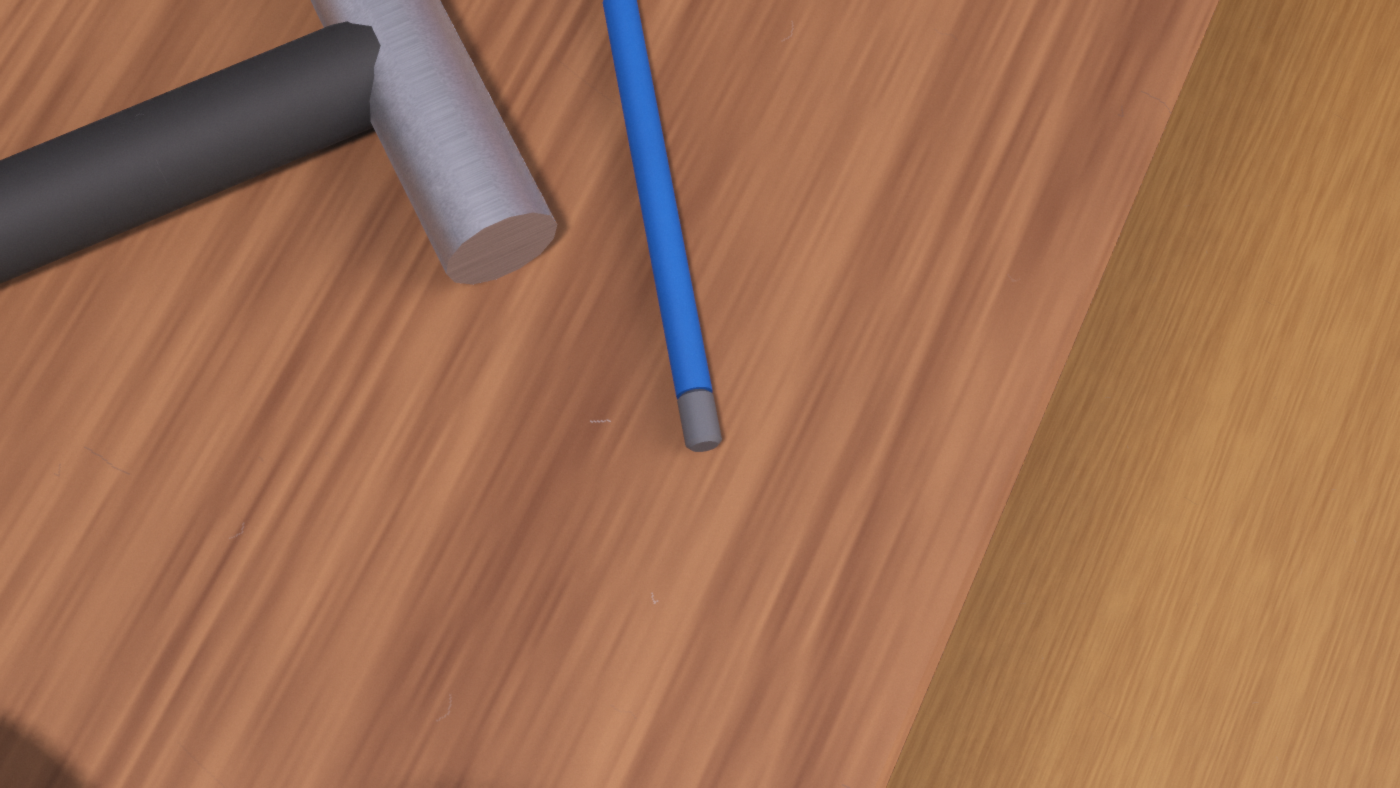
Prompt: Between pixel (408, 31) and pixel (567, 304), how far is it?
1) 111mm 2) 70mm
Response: 2

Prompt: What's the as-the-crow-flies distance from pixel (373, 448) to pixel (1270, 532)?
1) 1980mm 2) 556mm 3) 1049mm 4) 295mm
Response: 3

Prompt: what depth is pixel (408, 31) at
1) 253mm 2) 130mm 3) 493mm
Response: 3

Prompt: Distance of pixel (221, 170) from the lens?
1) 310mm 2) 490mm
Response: 2

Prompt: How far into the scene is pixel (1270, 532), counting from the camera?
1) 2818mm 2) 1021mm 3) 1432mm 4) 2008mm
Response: 3

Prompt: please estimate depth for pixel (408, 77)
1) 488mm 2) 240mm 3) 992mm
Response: 1

